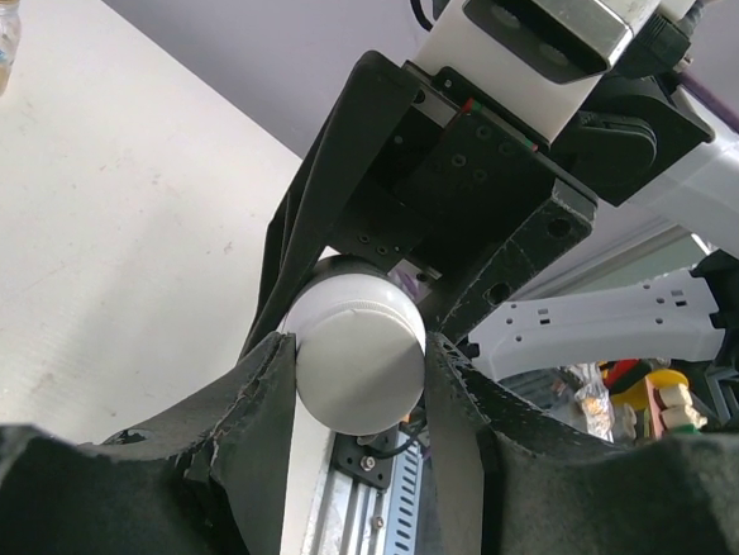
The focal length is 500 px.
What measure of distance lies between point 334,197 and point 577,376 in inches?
32.83

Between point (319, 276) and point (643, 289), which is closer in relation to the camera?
point (319, 276)

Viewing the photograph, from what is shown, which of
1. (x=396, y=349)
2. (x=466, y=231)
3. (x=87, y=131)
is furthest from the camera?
(x=87, y=131)

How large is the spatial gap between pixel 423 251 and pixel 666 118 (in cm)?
13.4

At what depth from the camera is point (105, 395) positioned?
14.15 inches

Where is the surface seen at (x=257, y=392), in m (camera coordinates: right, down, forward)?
(-0.022, 0.022, 0.096)

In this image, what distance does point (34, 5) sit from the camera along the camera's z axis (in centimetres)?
48.0

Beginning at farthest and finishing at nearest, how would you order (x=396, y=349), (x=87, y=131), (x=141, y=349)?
1. (x=87, y=131)
2. (x=141, y=349)
3. (x=396, y=349)

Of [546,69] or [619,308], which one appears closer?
[546,69]

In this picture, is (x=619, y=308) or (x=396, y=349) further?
(x=619, y=308)

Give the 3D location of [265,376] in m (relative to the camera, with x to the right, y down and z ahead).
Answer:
(-0.022, 0.021, 0.104)

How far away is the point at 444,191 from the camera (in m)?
0.19

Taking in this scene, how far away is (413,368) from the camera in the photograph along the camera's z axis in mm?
110

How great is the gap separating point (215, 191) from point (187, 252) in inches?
3.51

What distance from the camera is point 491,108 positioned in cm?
17.7

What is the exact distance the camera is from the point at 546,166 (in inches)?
6.90

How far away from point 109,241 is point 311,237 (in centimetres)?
31.3

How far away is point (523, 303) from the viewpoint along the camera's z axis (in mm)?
442

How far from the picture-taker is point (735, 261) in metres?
0.38

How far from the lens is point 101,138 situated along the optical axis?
18.10 inches

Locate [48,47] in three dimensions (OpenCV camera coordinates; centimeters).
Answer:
(-30.8, -22.0, 46.7)

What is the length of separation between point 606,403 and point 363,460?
1.740 feet

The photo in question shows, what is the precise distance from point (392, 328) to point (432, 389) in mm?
48
